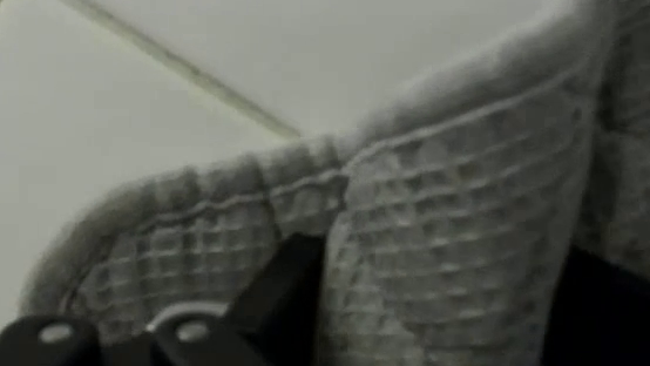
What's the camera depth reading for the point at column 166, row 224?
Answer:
157 millimetres.
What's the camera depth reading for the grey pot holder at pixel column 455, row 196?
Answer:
133 millimetres.
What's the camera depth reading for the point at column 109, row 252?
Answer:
158 millimetres.
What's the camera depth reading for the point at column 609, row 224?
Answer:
159 millimetres.
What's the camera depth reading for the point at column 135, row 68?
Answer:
164 millimetres.
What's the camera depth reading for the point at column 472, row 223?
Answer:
133 millimetres.
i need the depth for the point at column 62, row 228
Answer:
168 millimetres.
